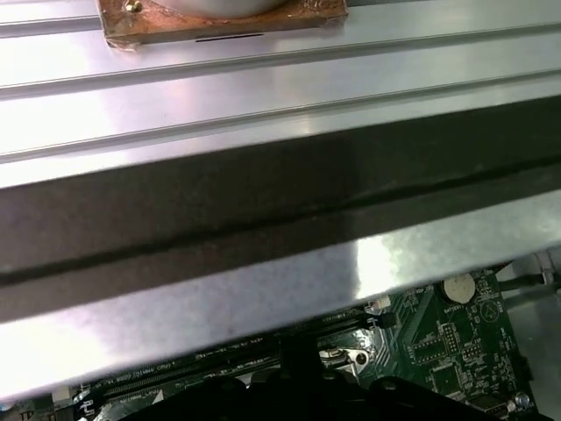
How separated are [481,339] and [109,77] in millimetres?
267

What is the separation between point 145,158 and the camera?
206 millimetres

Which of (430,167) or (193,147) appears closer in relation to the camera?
(430,167)

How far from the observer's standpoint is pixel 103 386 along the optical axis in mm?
158

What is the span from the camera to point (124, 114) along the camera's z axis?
0.673 ft

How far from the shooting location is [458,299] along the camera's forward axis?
19.3cm

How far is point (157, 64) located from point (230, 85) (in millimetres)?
46

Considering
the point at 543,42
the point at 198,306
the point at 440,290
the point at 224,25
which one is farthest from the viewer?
the point at 543,42

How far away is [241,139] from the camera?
0.718 feet

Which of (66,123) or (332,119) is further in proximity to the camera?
(332,119)

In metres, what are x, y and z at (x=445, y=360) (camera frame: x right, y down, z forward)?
(0.093, 0.081, 0.192)

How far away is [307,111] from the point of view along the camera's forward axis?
0.23 m

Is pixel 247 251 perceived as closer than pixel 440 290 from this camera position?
Yes

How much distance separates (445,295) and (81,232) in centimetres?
20.1

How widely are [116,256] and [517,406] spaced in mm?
244

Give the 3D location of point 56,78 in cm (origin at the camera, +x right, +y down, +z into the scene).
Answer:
(-12.9, -7.8, 19.9)

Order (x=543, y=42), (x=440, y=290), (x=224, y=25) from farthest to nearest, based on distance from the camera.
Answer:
(x=543, y=42) > (x=224, y=25) > (x=440, y=290)

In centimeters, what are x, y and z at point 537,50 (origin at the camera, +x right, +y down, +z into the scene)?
(20.5, -12.9, 27.2)

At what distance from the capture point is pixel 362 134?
0.123ft

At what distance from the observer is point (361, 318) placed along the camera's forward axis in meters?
0.18

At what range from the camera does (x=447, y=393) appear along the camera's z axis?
0.19m

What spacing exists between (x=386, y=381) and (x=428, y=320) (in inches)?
4.05
